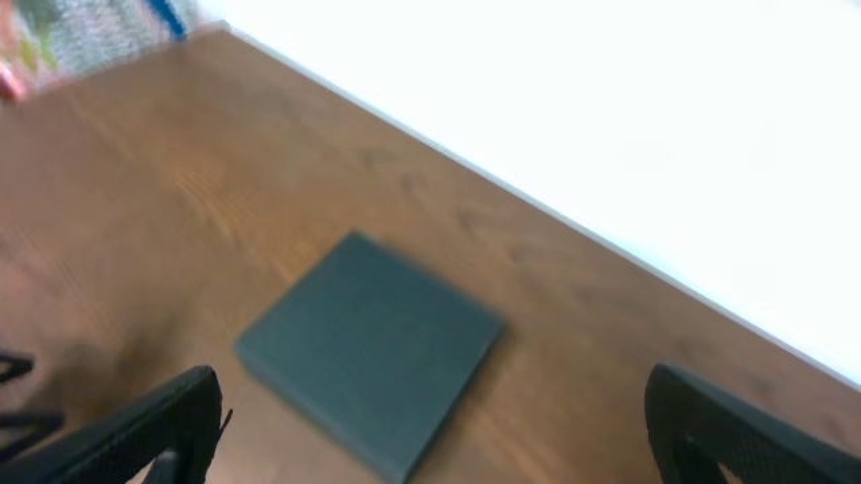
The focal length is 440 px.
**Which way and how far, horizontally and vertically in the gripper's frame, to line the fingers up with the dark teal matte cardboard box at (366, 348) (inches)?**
left 2.4 inches; down 7.9 inches

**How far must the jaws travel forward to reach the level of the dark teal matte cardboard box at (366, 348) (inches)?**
10.6 inches

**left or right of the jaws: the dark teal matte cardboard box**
left

